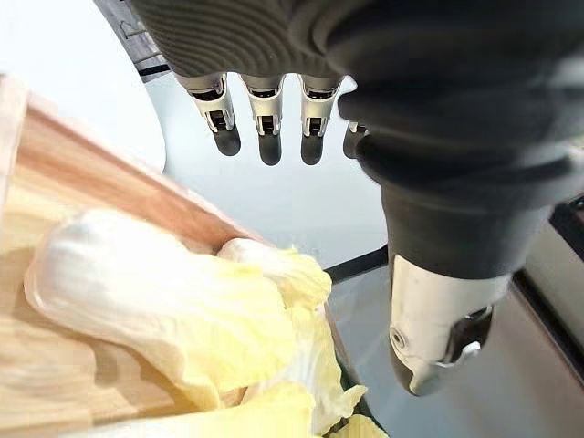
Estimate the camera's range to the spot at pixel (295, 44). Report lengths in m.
0.067 meters
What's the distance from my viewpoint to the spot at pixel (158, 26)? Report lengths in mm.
71 millimeters
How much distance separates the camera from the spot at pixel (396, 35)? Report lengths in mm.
45 millimeters
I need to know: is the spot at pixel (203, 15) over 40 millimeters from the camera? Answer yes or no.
Yes
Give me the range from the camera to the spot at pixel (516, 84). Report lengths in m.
0.042 meters
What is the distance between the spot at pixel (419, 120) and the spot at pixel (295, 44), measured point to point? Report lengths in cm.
3.8 centimeters
